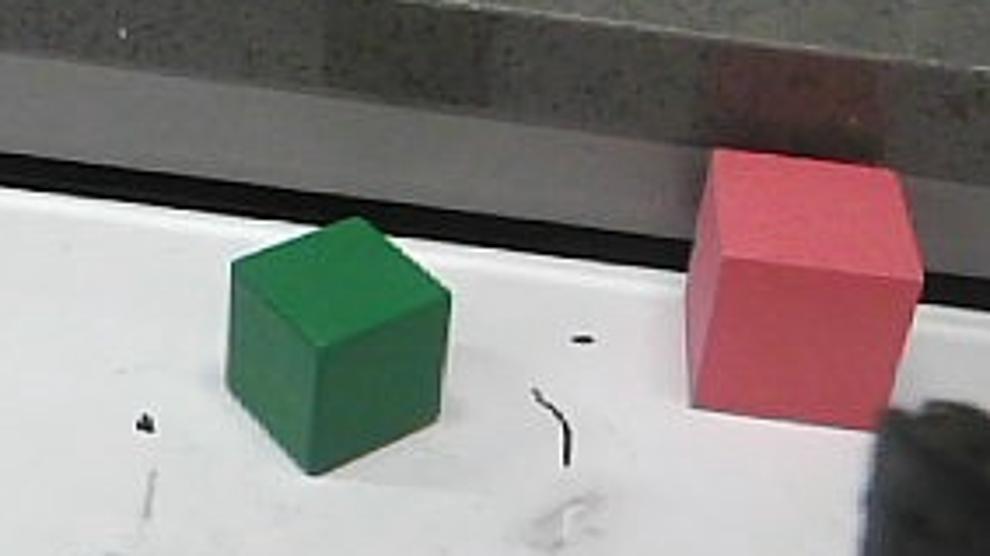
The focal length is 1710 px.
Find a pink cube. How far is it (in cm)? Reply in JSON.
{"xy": [806, 281], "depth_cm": 51.1}
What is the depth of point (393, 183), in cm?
60.4
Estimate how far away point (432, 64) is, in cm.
57.5
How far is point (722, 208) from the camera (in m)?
0.53
